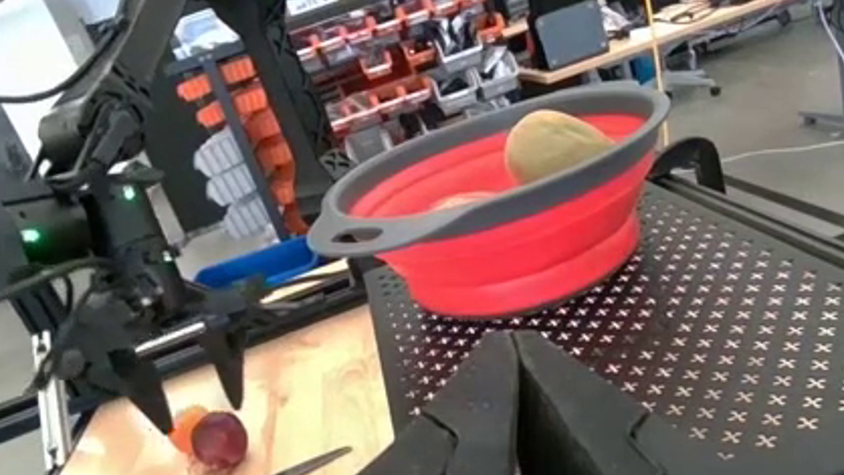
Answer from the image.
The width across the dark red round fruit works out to 45 mm.
